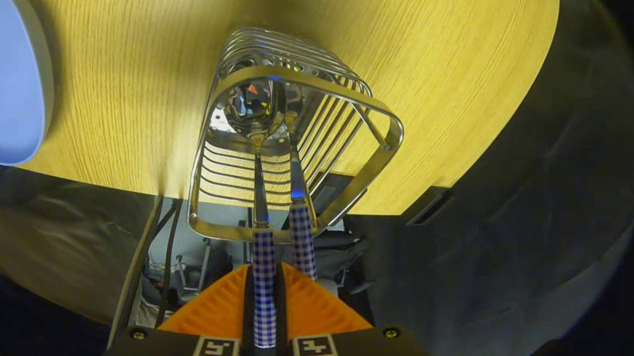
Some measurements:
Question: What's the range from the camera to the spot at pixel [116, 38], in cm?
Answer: 11.7 centimetres

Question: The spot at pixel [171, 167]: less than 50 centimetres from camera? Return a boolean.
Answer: True

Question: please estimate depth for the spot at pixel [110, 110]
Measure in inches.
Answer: 6.3 inches

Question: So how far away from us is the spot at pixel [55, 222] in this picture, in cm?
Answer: 26.4 centimetres

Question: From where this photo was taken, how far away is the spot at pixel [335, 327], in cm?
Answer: 8.4 centimetres

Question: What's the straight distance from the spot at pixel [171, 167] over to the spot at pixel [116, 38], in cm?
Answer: 15.2 centimetres

